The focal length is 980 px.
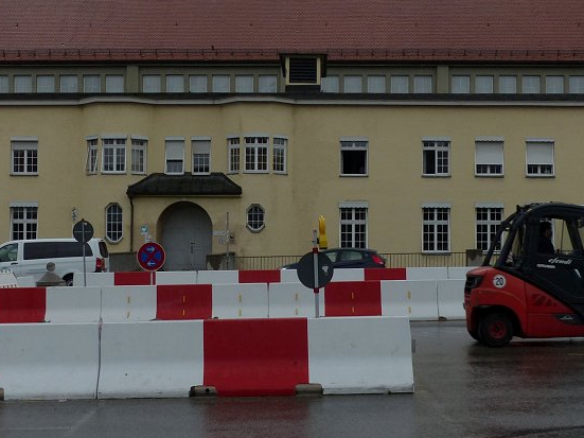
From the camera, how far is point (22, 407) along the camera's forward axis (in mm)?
10811

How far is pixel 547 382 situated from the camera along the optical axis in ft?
39.7

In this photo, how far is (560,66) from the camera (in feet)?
158

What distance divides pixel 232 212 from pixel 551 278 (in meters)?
24.7

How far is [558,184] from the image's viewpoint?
4114 cm

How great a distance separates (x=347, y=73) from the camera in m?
48.1

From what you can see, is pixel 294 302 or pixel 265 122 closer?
pixel 294 302

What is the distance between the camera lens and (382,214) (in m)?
40.9

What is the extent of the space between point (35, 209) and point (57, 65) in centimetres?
1008

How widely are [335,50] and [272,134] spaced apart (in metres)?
9.59

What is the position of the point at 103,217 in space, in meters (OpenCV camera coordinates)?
(-7.59, -0.04, 39.66)

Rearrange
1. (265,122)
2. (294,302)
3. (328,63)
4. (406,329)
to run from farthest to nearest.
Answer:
(328,63) → (265,122) → (294,302) → (406,329)

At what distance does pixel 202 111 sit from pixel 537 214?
26.7m

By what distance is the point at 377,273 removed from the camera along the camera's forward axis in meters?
27.6

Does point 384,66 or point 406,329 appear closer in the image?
point 406,329

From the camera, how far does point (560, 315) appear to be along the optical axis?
51.9 feet

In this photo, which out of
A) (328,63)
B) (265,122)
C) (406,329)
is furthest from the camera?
(328,63)

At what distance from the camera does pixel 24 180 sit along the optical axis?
40.8 meters

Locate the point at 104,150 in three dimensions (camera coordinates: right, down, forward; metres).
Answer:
(-7.60, -2.79, 40.07)

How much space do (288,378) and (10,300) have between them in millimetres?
11409

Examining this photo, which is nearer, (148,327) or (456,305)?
(148,327)

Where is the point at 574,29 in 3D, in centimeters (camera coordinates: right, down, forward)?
(1396, -935, 4883)

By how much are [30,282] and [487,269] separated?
1596 cm
